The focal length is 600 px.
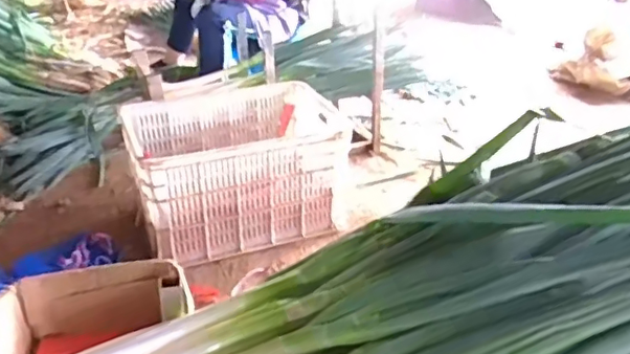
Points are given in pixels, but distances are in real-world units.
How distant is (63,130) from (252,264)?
1.203 meters

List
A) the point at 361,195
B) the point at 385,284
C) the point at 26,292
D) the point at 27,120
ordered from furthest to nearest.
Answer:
1. the point at 27,120
2. the point at 361,195
3. the point at 26,292
4. the point at 385,284

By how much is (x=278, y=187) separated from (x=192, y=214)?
24.8 centimetres

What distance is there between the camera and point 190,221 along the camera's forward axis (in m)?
1.566

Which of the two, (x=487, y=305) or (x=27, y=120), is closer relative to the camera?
(x=487, y=305)

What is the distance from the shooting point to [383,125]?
2.439 metres

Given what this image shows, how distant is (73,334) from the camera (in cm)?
128.6

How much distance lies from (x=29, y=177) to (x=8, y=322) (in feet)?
3.551

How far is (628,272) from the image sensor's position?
0.533m

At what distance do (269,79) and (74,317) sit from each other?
1.096 meters

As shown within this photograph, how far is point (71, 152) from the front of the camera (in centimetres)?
232.6

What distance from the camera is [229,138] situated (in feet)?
6.574

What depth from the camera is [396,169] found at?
94.97 inches

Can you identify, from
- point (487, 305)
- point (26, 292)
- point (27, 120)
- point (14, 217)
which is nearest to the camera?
point (487, 305)

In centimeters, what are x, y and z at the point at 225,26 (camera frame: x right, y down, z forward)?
(-35.7, -60.0, 239.1)

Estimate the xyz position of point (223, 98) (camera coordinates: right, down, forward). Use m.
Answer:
(-0.295, -0.251, 1.925)

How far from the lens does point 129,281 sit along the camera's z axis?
1277 millimetres

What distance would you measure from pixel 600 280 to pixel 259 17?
2.276m

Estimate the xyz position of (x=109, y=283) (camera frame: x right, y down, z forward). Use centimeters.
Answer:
(-43.8, 22.6, 127.0)

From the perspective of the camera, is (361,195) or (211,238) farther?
(361,195)

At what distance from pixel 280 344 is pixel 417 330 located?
0.463ft

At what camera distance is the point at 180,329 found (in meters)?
0.659

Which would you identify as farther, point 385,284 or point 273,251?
point 273,251
